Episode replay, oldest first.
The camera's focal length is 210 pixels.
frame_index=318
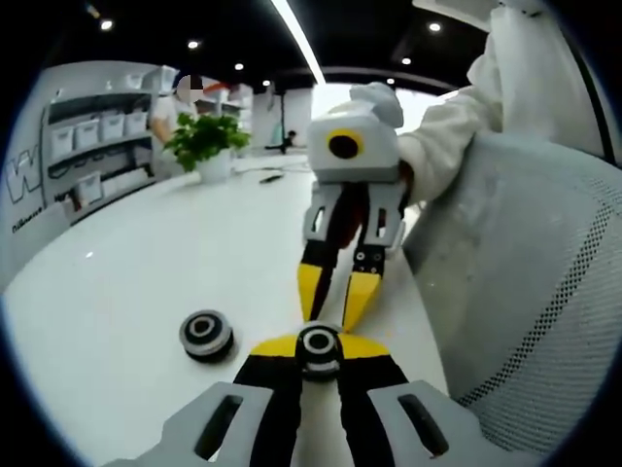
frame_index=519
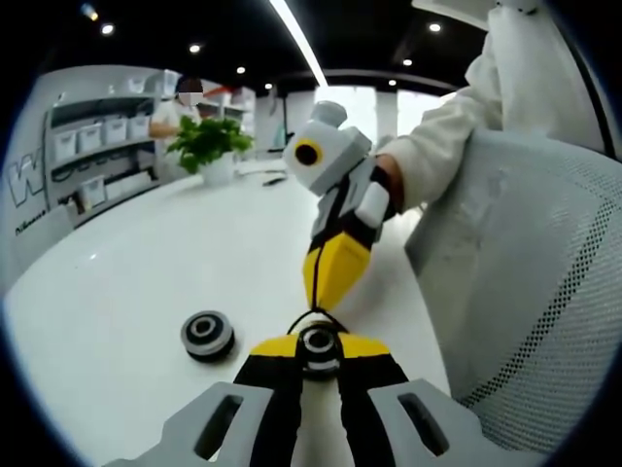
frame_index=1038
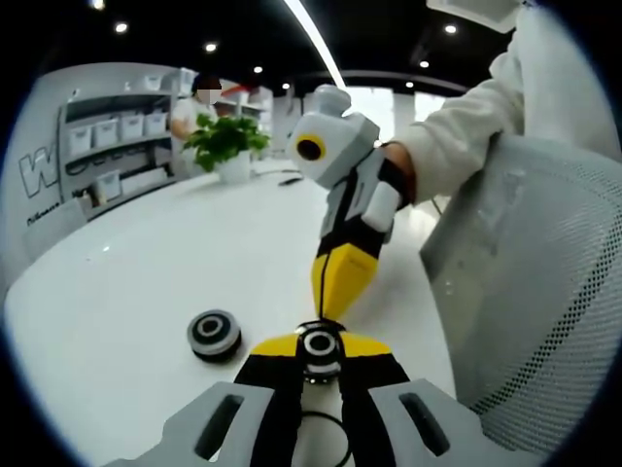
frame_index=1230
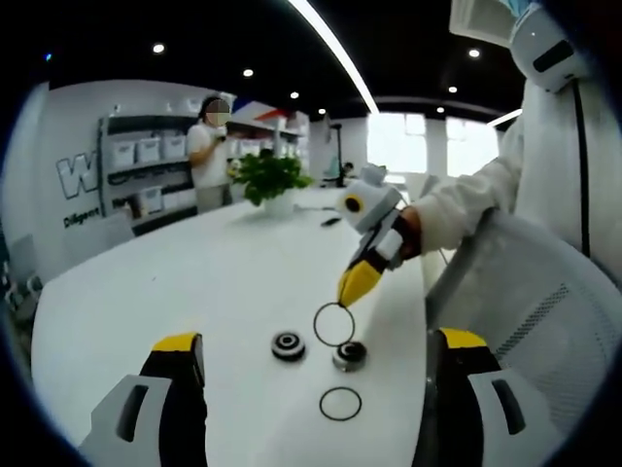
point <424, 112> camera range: 402.4 centimetres.
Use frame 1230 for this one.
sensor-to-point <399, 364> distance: 20.6 centimetres.
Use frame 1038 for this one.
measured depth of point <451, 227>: 22.4 centimetres.
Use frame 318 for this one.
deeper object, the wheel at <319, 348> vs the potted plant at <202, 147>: The potted plant.
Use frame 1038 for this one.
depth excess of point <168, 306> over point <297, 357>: 8.2 centimetres.
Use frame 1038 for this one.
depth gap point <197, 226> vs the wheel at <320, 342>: 24.2 centimetres.
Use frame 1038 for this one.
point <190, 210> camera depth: 46.1 centimetres.
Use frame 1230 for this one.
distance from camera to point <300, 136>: 423.6 centimetres.
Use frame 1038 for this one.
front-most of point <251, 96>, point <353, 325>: Point <353, 325>.
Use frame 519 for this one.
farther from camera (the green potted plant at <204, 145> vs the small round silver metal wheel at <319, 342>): The green potted plant.
